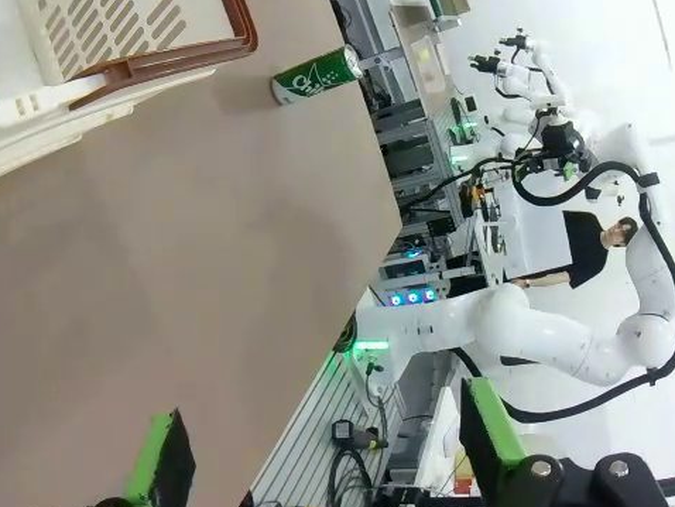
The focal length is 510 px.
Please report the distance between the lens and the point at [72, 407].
Looks like 34.1 centimeters.
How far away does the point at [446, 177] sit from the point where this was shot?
Approximately 234.3 centimeters.
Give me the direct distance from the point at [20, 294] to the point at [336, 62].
Roughly 52.2 centimeters in a straight line.
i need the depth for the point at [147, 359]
Around 43.7 centimeters.
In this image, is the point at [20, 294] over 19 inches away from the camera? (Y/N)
N
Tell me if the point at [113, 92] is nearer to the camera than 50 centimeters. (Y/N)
Y
